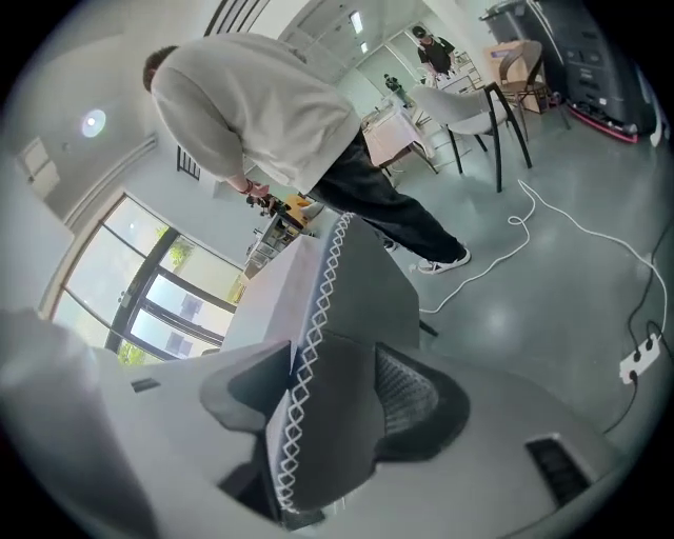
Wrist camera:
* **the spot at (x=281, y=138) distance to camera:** 14.4 in
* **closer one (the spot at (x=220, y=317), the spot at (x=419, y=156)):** the spot at (x=419, y=156)
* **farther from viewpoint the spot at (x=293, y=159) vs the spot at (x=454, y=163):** the spot at (x=454, y=163)
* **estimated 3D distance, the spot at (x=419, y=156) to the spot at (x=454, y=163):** 13.4 in
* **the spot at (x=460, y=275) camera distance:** 29.1 in
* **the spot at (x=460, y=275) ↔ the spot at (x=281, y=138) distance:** 39.5 in
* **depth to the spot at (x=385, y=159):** 48.2 in
